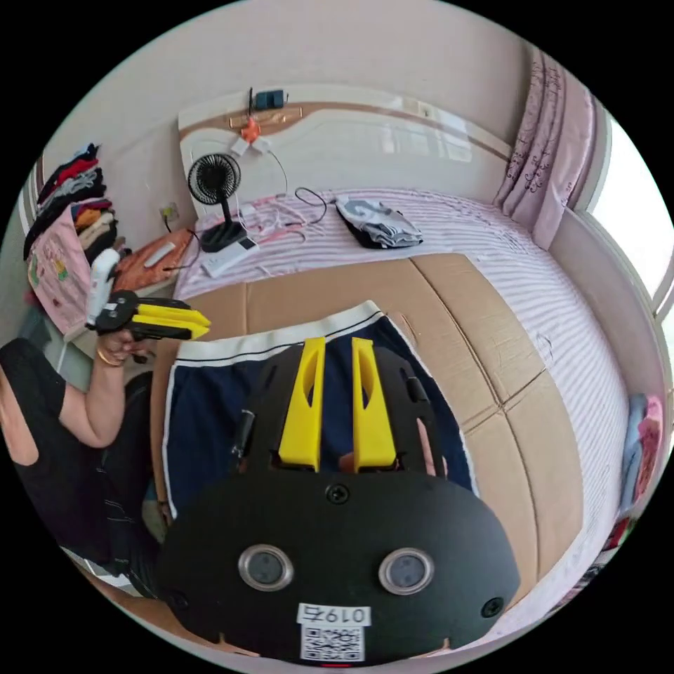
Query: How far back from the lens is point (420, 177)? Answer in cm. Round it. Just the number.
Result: 104
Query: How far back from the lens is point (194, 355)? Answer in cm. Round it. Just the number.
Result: 44
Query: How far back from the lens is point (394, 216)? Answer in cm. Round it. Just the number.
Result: 82
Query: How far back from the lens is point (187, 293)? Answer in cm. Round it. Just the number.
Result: 60
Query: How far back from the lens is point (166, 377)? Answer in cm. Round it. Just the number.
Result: 43
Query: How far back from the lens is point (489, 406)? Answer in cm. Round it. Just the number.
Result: 43
